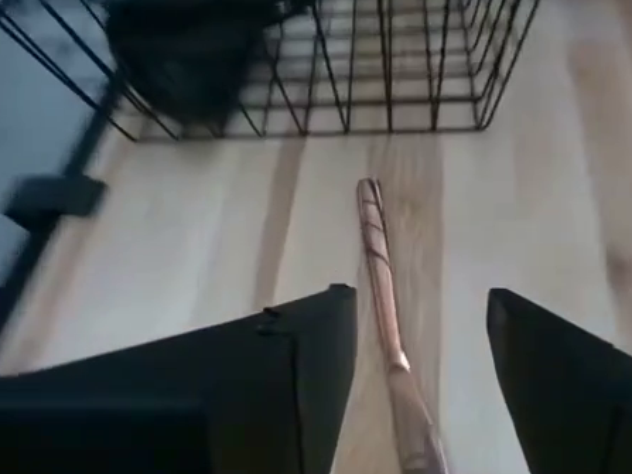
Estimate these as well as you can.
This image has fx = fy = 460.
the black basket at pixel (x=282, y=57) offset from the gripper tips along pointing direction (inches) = 11
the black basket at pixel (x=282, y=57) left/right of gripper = left
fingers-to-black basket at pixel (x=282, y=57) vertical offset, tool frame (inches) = up: 2
